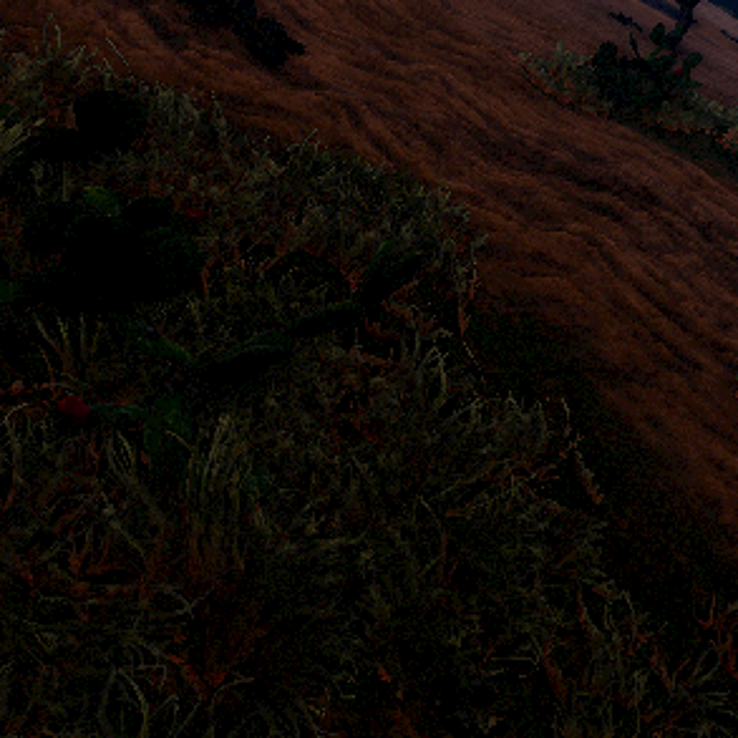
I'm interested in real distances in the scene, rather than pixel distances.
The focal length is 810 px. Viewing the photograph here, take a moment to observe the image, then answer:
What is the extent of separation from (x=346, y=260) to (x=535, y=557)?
1.16 metres

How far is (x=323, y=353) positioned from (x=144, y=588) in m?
0.91

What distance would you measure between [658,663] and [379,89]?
345 centimetres

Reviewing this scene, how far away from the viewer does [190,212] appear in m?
2.17

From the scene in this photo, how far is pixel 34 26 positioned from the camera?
3328 mm

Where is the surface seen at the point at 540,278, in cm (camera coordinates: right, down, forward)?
(69, -38, 321)

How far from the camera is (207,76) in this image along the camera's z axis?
3639 mm

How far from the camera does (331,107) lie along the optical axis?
3853 mm

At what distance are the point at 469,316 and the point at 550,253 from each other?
3.48ft

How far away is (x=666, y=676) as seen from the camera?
184 cm

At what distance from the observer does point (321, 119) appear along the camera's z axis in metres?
3.70

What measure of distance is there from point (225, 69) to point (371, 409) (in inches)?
92.2

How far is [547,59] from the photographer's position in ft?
22.7

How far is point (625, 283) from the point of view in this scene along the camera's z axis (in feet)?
11.5

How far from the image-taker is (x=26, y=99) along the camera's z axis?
8.59ft

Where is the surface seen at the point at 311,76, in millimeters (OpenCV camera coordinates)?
(-313, -1581, 4136)

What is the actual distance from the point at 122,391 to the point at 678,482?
1.64 meters

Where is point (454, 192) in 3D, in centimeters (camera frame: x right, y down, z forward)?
(40, -83, 363)
